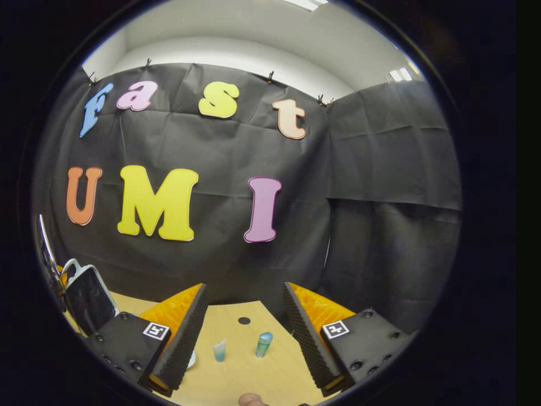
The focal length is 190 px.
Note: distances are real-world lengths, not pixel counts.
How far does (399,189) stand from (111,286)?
1.44 meters

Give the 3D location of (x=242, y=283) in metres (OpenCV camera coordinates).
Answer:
(-0.121, 0.416, 0.771)

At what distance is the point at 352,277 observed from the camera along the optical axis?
843 millimetres

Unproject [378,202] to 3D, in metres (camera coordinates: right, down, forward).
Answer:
(0.545, -0.019, 0.820)

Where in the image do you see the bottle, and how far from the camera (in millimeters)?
[264,344], 384 millimeters

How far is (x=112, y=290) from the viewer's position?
0.51m

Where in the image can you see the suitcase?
(89, 299)

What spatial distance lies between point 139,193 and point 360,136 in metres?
1.13

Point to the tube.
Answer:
(220, 351)

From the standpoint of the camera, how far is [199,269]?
0.69m

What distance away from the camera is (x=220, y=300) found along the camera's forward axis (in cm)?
72.8

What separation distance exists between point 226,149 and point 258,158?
14.8 centimetres

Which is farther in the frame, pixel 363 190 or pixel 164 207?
pixel 363 190

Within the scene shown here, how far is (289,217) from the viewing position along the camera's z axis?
89.2 centimetres

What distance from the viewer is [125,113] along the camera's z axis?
54.9 centimetres

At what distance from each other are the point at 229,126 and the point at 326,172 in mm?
597

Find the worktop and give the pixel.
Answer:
[245, 372]

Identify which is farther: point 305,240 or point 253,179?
point 305,240

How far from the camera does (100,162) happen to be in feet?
1.72

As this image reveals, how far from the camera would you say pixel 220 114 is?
744 millimetres

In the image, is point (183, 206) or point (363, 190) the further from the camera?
point (363, 190)
